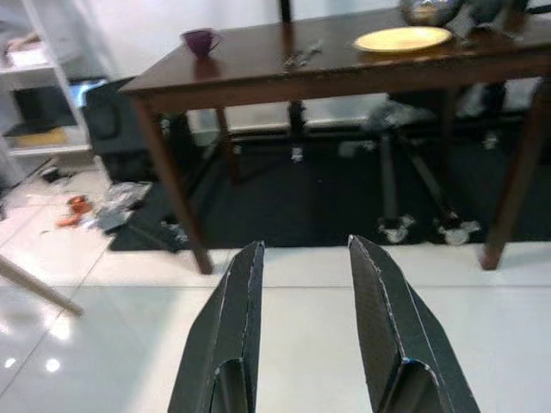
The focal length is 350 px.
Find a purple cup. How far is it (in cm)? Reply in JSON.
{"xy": [200, 40], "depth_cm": 94.5}
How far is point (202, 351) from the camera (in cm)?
7.0
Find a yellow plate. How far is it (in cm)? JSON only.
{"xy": [402, 39], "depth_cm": 80.3}
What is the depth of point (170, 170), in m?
0.921
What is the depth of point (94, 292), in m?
1.158
